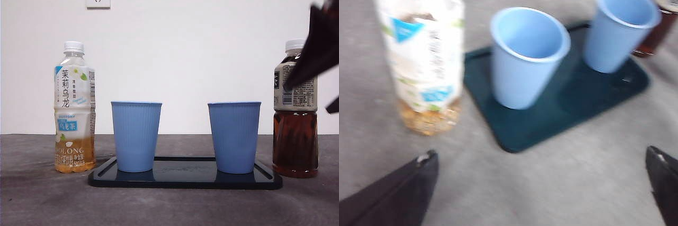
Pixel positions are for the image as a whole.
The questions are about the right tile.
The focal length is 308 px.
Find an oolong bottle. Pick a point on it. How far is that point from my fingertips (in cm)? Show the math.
Where the fingertips would meet: at (545, 157), depth ≈ 12.3 cm
Oolong bottle: at (423, 35), depth ≈ 23.2 cm
Forward = object depth − fingertip depth = 23.2 − 12.3 = 10.9 cm
Right of the fingertips ≈ -9.1 cm
Down from the fingertips ≈ -6.5 cm
Total distance = √(forward² + right² + down²) = √(10.9² + (-9.1)² + (-6.5)²) = 15.6 cm
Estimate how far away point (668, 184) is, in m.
0.102
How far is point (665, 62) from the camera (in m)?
0.538
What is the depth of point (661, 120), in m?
0.453
